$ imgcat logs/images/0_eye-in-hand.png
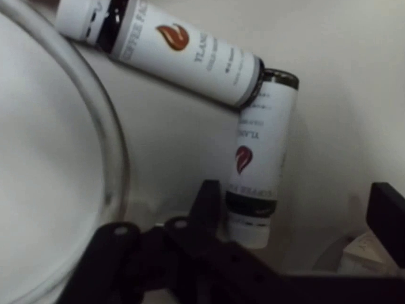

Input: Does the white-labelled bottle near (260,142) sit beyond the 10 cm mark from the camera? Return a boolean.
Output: true
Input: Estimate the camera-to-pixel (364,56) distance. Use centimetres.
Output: 19.5 cm
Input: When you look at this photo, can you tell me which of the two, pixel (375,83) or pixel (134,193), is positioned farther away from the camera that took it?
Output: pixel (375,83)
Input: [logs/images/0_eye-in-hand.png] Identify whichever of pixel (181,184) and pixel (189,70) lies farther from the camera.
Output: pixel (181,184)
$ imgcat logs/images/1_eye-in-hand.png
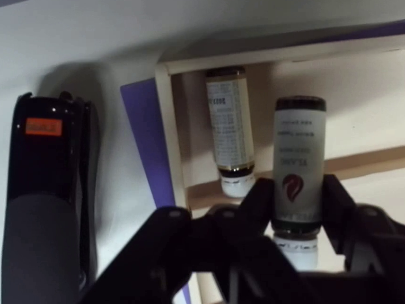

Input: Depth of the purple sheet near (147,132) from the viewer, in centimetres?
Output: 22.4 cm
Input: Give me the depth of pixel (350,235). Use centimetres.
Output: 12.5 cm
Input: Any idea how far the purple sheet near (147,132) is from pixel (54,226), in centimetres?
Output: 8.2 cm
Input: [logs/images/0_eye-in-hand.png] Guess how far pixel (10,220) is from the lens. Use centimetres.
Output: 13.6 cm
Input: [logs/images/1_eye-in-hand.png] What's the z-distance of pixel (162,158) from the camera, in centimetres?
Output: 22.9 cm
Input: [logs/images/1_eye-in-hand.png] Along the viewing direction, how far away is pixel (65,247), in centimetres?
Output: 16.3 cm
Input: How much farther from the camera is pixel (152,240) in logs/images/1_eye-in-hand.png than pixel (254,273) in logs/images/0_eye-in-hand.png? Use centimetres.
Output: 2.2 cm
